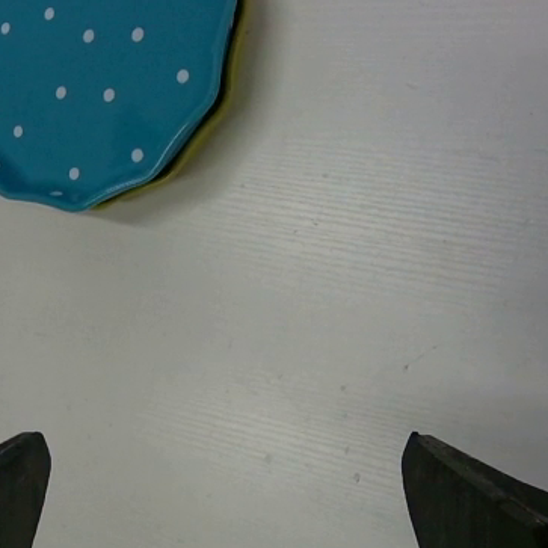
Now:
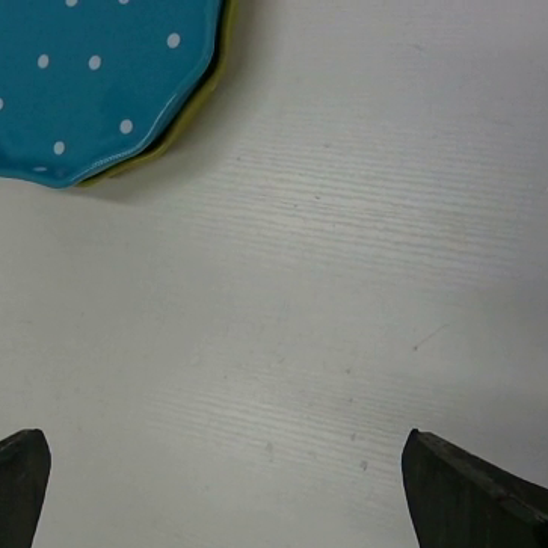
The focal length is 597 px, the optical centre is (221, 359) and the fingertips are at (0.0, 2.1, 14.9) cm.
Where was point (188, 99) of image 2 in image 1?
[195, 130]
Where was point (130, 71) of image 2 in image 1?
[142, 104]
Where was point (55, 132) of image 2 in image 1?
[70, 159]
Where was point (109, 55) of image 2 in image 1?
[122, 88]
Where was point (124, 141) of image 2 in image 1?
[135, 169]
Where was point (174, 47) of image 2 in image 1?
[183, 82]
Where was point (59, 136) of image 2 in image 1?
[74, 163]
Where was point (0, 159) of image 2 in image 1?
[19, 183]
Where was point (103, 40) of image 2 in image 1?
[117, 74]
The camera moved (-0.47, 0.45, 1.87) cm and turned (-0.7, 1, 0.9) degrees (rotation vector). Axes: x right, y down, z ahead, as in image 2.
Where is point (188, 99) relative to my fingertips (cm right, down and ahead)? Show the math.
Same point in image 1: (195, 130)
Lens distortion: small
Without the rotation = (195, 130) rotated by (0.7, -1, -0.9) degrees = (181, 122)
Disparity in y = 122 - 99 = 23 px
Pixels from centre = 122 - 359 = -237 px
Depth = (focal length * move down - pixels from centre * move ahead) / disparity = (597 * 0.45 - (-237) * 1.87) / 23 = (268.65 - (-443.19)) / 23 = 711.84 / 23 = 30.9 cm
Right of the camera = (x - centre x) * depth / focal length = (188 - 221) * 30.9 / 597 = -1.7 cm
Down from the camera = (y - centre y) * depth / focal length = (99 - 359) * 30.9 / 597 = -13.5 cm
Offset = (right, down, depth) - fingertips = (-1.7, -13.5, 30.9) - (0.0, 2.1, 14.9) = (-1.7, -15.6, 16.0) cm
If I closed now, would that point be between the fingertips? no
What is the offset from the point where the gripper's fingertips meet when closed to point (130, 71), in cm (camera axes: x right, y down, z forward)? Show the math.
Same point in image 1: (142, 104)
Lens distortion: small
Without the rotation = (142, 104) rotated by (0.7, -1, -0.9) degrees = (127, 96)
Disparity in y = 96 - 71 = 25 px
Pixels from centre = 96 - 359 = -263 px
Depth = (focal length * move down - pixels from centre * move ahead) / disparity = (597 * 0.45 - (-263) * 1.87) / 25 = (268.65 - (-491.81)) / 25 = 760.46 / 25 = 30.4 cm
Right of the camera: about -4.7 cm
Down from the camera: about -14.8 cm
Offset = (right, down, depth) - fingertips = (-4.7, -14.8, 30.4) - (0.0, 2.1, 14.9) = (-4.7, -16.9, 15.5) cm
If I closed now, would that point be between the fingertips? no
